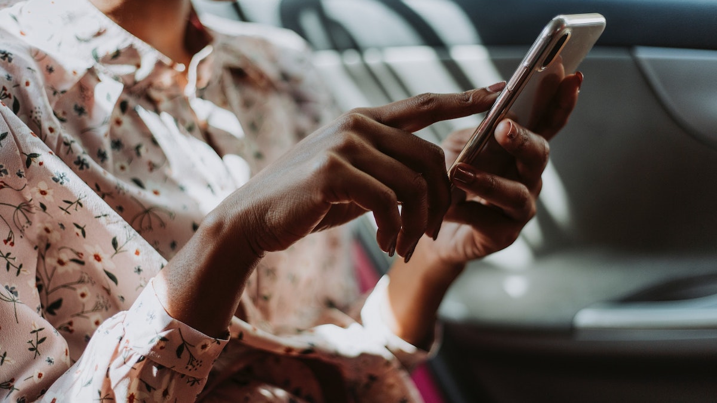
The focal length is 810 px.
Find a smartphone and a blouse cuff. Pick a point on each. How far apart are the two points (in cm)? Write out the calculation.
Smartphone: pixel (537, 77), depth ≈ 50.7 cm
Blouse cuff: pixel (168, 338), depth ≈ 45.3 cm
Gap in the image plane ≈ 26.9 cm
Depth gap = 50.7 − 45.3 = 5.4 cm
Total distance = √(gap in the image plane² + depth gap²) = √(26.9² + 5.4²) = 27.4 cm
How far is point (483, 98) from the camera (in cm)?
46.8
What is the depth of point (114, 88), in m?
0.56
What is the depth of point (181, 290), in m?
0.46
